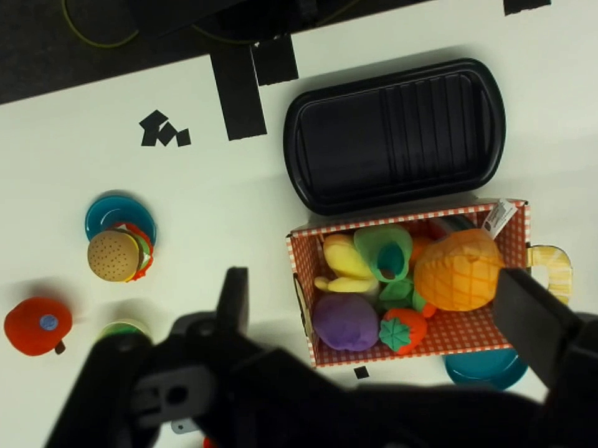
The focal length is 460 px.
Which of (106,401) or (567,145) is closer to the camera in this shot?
(106,401)

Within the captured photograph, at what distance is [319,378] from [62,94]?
615mm

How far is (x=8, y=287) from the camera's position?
0.667 meters

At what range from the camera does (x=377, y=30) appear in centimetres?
54.3

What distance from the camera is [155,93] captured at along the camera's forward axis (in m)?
0.575

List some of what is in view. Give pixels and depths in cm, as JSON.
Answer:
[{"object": "fruit basket", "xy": [469, 330], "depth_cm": 56.9}, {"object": "black tray", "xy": [394, 137], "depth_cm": 57.2}]

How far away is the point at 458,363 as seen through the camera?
66.6 centimetres

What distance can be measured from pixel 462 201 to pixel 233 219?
301 mm

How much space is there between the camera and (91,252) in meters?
0.576

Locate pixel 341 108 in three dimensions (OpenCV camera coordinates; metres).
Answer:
(0.051, -0.141, 0.562)

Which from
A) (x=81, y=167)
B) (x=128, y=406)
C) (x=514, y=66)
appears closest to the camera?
(x=128, y=406)

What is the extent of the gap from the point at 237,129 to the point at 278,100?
0.210 feet

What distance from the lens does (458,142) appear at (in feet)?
1.871

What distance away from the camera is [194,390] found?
114 millimetres

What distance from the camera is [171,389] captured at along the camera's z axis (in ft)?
0.366

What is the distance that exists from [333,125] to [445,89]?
0.450 feet

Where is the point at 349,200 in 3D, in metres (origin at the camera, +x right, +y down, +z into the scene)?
(0.064, -0.030, 0.593)

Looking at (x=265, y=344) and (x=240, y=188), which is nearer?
(x=240, y=188)
